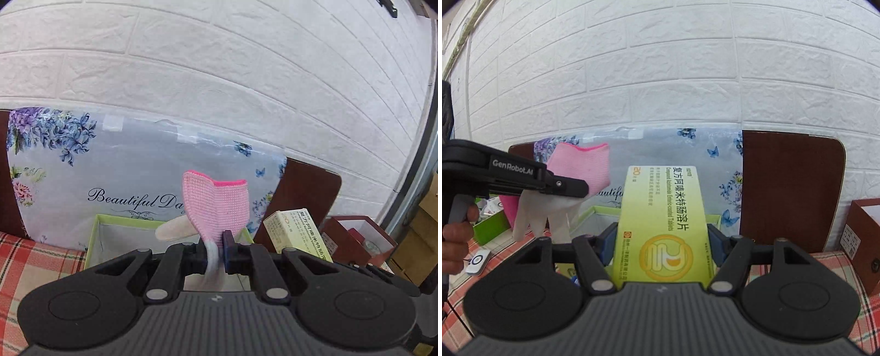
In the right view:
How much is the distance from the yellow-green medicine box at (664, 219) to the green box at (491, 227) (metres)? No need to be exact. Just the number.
0.63
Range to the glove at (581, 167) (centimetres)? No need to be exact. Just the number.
21
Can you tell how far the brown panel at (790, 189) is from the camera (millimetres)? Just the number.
311
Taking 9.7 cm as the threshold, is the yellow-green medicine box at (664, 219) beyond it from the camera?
yep
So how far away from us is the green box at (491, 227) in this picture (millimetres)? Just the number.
451
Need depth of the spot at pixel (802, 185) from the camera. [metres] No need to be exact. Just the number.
0.30
